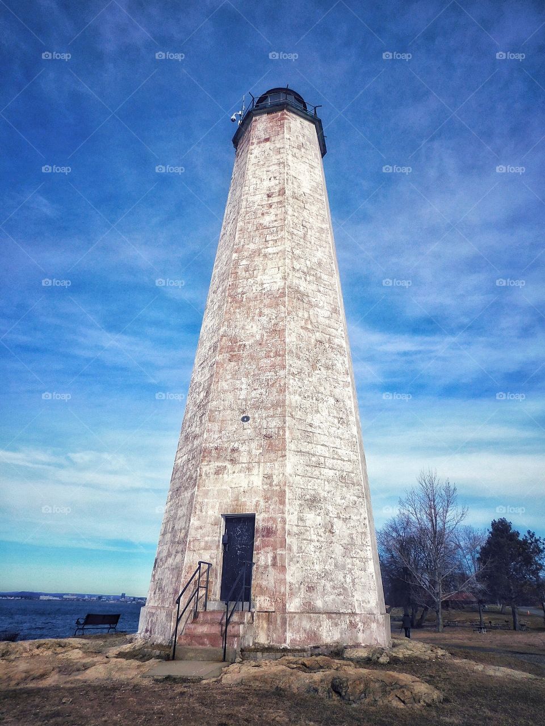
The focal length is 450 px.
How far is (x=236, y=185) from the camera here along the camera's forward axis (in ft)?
56.9

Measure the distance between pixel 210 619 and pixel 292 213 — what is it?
1200 centimetres

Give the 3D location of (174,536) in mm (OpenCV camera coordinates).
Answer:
(-2489, 4407, 11422)

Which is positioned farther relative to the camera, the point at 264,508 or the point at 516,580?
the point at 516,580

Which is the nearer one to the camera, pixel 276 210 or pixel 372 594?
pixel 372 594

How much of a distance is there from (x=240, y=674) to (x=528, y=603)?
36419 mm

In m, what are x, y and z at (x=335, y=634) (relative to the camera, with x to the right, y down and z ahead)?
(1.37, 5.86, 9.70)

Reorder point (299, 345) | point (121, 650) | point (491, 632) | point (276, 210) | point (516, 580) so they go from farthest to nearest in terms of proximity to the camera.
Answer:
1. point (516, 580)
2. point (491, 632)
3. point (276, 210)
4. point (299, 345)
5. point (121, 650)

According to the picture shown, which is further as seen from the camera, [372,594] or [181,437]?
[181,437]

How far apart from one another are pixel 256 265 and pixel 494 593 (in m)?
36.1

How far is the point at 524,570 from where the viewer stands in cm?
3500

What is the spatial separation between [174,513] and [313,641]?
4713mm

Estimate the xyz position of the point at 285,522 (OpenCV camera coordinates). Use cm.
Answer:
(29, 365, 1026)

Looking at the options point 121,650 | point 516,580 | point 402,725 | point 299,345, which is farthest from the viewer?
point 516,580

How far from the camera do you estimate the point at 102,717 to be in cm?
566

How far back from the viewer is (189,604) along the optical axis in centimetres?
998

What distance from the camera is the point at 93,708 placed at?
6.00 meters

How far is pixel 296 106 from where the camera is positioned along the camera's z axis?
18406mm

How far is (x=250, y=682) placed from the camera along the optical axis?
7.25 m

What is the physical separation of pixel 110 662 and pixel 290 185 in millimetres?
14374

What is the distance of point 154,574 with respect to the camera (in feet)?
39.2

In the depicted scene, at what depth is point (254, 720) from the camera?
5656mm

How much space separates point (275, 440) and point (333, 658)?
472 centimetres
